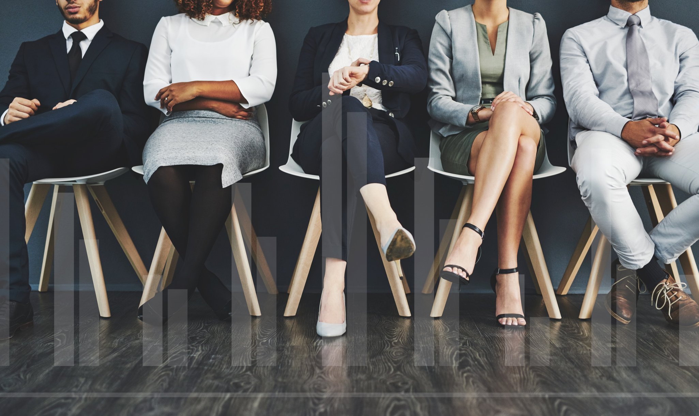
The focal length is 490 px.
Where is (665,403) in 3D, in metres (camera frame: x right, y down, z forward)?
(0.66, 0.41, 1.04)

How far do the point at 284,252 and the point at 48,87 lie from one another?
1176 mm

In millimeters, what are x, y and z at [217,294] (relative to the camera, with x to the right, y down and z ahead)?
(-451, 297, 1693)

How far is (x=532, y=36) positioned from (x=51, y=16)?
2.14 meters

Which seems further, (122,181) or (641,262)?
(122,181)

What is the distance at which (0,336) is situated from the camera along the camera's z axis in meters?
1.45

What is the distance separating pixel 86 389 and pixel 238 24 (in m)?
1.52

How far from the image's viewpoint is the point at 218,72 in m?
1.99

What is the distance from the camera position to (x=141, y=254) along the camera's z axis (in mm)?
2275

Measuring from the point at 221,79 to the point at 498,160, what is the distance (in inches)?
44.7

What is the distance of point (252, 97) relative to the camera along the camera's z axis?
1915 millimetres

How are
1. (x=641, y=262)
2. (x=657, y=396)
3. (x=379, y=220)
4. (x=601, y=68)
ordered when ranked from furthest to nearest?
(x=601, y=68)
(x=641, y=262)
(x=379, y=220)
(x=657, y=396)

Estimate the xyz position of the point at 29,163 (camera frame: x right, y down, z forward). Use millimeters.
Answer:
(-1073, -148, 1655)

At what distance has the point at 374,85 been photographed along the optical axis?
1.75 meters

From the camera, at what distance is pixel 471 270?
4.91ft

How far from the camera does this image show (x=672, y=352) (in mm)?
1364

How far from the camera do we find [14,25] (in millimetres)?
2277

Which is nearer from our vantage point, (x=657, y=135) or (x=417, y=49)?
(x=657, y=135)

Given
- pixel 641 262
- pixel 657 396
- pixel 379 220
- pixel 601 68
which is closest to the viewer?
pixel 657 396

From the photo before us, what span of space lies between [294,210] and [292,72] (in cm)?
64

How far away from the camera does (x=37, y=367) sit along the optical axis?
1.26 meters

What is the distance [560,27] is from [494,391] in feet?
5.90

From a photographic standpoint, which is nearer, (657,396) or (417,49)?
(657,396)
